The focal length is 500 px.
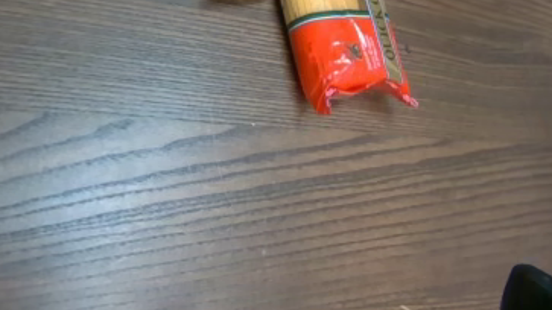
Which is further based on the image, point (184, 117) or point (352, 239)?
point (352, 239)

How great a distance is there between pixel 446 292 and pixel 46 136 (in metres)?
0.30

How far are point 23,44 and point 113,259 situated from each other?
0.13 m

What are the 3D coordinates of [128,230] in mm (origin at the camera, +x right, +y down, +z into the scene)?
(-86, 43, 282)

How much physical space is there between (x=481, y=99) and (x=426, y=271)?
0.527 feet

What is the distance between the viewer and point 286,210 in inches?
13.05

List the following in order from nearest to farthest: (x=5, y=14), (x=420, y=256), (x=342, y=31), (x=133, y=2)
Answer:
(x=5, y=14) < (x=133, y=2) < (x=342, y=31) < (x=420, y=256)

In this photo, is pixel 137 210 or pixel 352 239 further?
pixel 352 239

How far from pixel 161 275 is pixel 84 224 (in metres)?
0.05

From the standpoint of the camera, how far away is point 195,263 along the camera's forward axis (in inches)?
11.71

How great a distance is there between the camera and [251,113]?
333 millimetres

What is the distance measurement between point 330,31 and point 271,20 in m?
0.05

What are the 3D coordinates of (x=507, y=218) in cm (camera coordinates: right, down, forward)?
(18.7, 5.0, 42.3)

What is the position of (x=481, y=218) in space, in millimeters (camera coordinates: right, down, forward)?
(161, 49, 410)

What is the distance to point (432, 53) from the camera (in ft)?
1.38

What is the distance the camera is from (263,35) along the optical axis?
34.8 cm

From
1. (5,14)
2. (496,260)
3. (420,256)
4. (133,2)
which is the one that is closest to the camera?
(5,14)

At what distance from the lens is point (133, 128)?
29.3cm

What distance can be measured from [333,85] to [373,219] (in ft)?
0.33

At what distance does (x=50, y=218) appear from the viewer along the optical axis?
0.26 meters

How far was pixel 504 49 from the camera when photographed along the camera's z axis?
18.24 inches

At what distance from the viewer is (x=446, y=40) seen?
0.43m

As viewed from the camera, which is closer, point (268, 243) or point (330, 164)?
point (268, 243)
